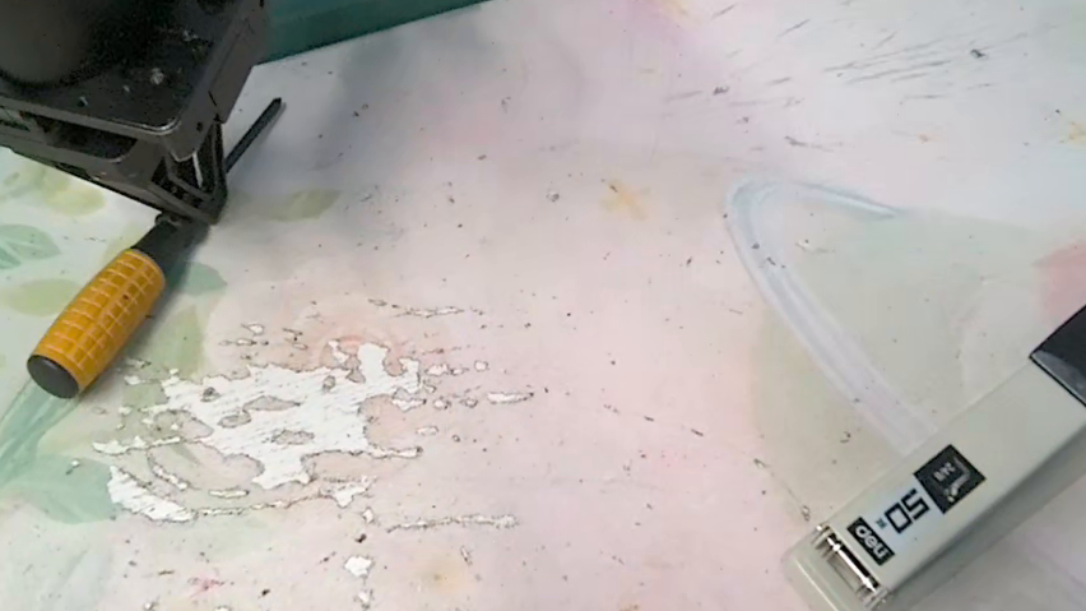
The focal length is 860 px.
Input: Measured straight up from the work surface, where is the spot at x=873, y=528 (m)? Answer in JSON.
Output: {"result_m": 0.035}
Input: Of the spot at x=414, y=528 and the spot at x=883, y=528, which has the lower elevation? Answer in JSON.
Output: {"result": "spot at x=414, y=528"}
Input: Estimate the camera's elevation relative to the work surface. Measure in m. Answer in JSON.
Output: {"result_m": 0.259}
